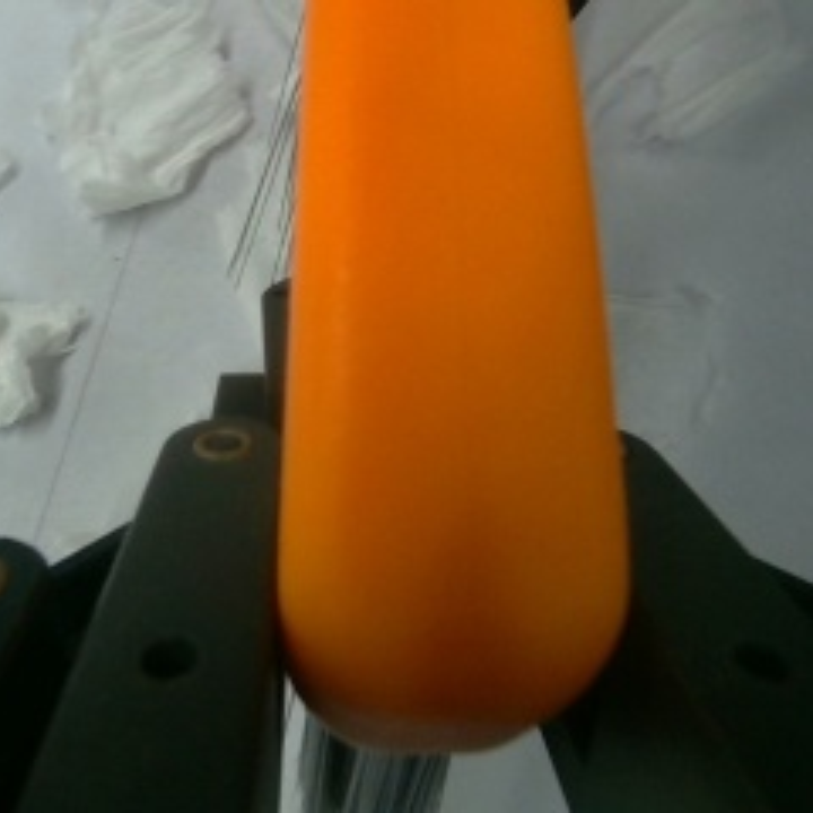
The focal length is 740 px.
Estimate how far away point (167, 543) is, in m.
0.070
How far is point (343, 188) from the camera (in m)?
0.068
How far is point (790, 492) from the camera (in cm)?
14.7
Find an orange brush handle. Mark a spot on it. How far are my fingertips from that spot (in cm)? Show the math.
Where the fingertips would meet: pixel (351, 374), depth ≈ 10.8 cm
Orange brush handle: pixel (455, 533), depth ≈ 6.0 cm
Forward = object depth - fingertip depth = 6.0 - 10.8 = -4.8 cm
Right of the fingertips ≈ 0.6 cm
Down from the fingertips ≈ 1.5 cm
Total distance = √(forward² + right² + down²) = √((-4.8)² + 0.6² + 1.5²) = 5.1 cm
